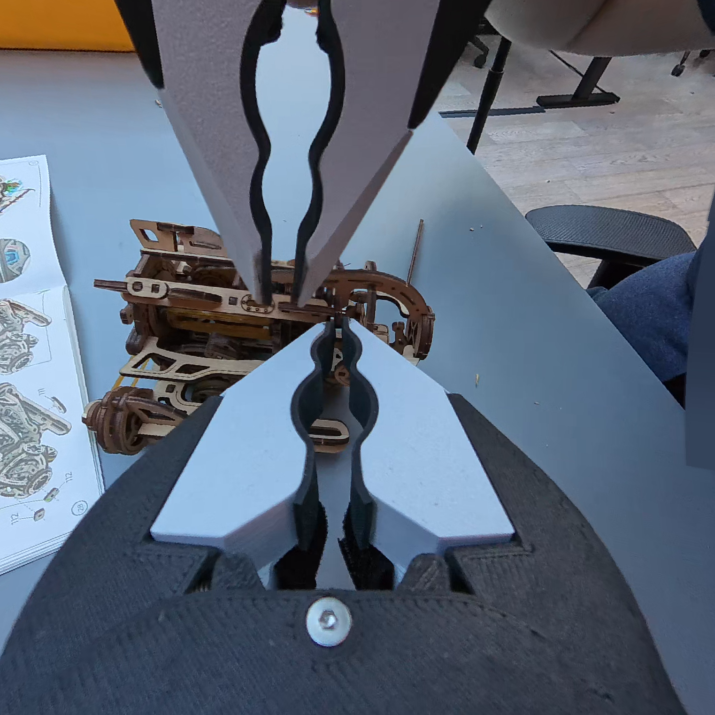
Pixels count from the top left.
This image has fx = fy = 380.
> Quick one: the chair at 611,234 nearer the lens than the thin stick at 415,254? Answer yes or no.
no
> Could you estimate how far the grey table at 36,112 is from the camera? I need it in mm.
320
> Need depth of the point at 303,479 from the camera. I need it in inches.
2.9
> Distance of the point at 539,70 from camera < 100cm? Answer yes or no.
no
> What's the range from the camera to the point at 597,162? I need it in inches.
75.8
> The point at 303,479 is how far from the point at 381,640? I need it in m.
0.031
